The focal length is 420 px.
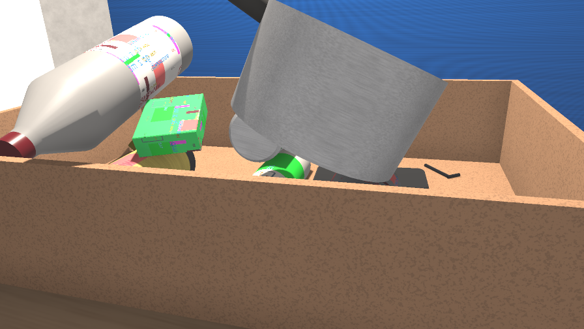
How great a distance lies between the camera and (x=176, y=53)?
22.71 inches

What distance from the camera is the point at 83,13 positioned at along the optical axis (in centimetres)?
253.4

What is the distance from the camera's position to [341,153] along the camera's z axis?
0.317 meters

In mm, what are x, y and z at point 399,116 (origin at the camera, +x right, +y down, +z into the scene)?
(81, -36, 316)

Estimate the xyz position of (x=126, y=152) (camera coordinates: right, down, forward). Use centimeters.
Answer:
(-27.7, -2.0, 70.3)

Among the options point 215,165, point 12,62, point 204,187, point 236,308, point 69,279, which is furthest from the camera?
point 12,62

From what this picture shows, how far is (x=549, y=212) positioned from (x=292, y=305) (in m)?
0.170

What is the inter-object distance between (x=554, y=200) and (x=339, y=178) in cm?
19.0

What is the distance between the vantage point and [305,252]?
27.6 centimetres

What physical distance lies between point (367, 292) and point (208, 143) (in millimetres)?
501

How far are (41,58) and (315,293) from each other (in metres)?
0.920

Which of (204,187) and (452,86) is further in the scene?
(452,86)

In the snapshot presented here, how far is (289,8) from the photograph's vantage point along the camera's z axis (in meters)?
0.308

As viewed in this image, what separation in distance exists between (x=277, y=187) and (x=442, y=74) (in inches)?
29.17

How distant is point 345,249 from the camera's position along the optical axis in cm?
26.6

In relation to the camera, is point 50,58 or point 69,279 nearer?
point 69,279

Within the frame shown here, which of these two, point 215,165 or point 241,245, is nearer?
point 241,245

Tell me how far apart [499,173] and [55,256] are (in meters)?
0.526

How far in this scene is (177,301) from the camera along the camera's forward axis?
32.3 cm

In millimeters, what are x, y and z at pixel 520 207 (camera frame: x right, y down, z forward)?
(124, 23, 227)

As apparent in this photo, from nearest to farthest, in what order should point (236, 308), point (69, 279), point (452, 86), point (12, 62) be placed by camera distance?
point (236, 308), point (69, 279), point (452, 86), point (12, 62)

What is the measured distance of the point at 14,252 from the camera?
1.167ft

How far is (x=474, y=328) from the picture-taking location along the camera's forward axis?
0.856 feet
